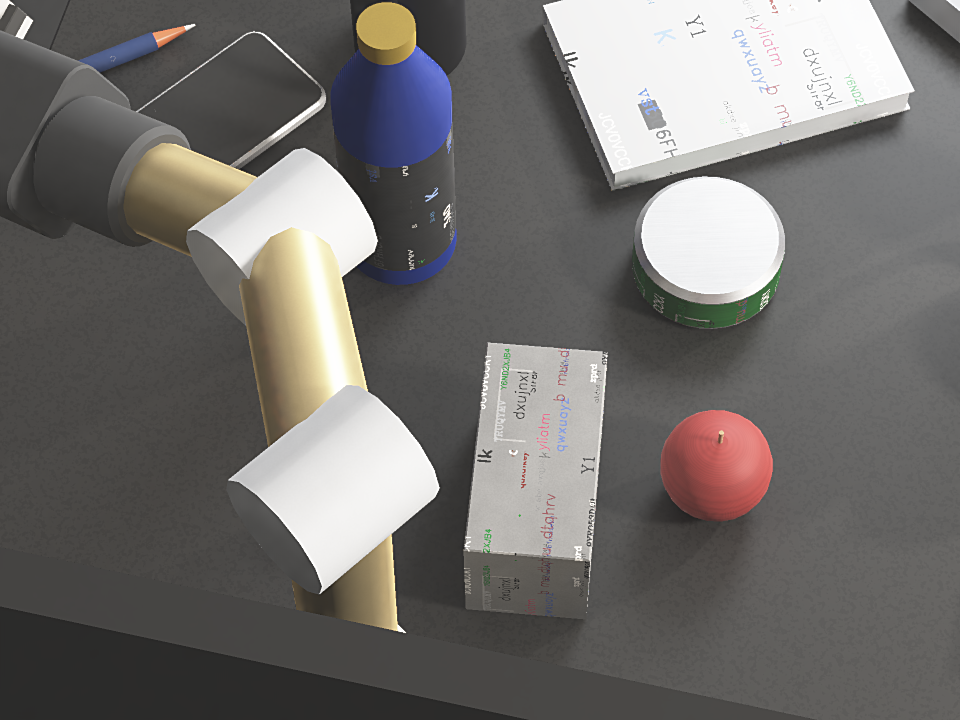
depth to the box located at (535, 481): 125 centimeters
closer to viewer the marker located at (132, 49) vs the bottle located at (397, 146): the bottle
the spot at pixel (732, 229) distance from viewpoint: 137 centimeters
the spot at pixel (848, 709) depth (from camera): 127 centimeters
